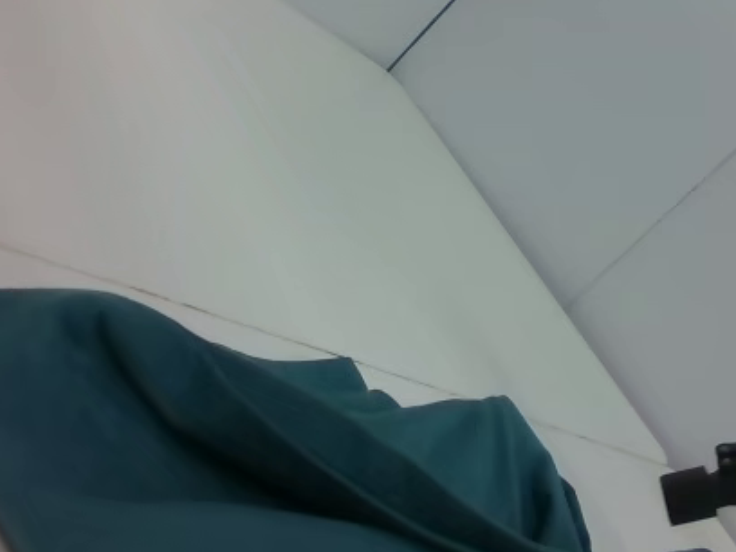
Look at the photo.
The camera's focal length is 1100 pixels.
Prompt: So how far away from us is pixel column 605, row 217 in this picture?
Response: 1071 mm

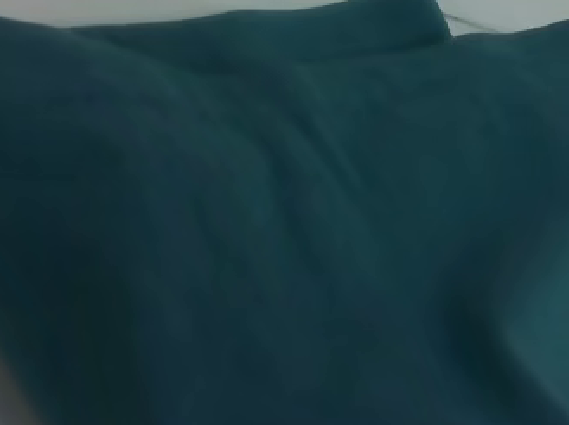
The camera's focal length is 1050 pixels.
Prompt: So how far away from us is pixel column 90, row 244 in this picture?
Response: 226 mm

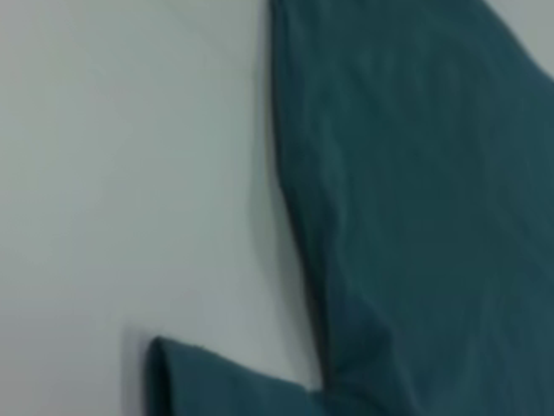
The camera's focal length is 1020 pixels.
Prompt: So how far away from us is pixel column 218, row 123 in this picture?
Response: 330 mm

